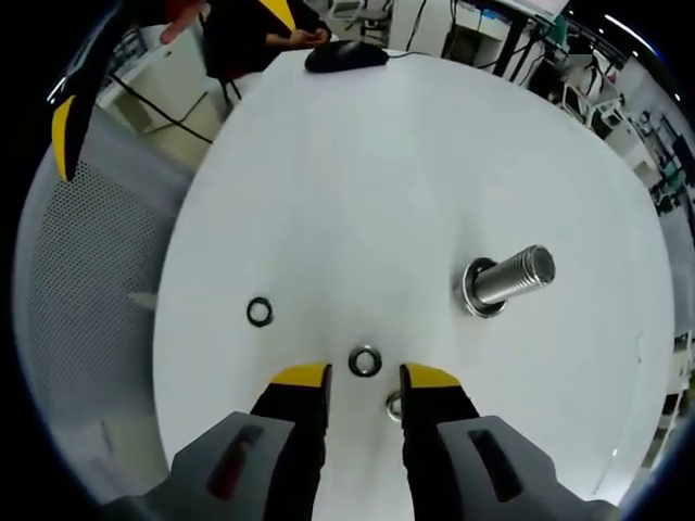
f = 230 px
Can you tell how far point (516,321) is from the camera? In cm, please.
about 12.9 cm
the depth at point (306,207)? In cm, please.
about 15.1 cm
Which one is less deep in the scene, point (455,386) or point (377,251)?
point (455,386)
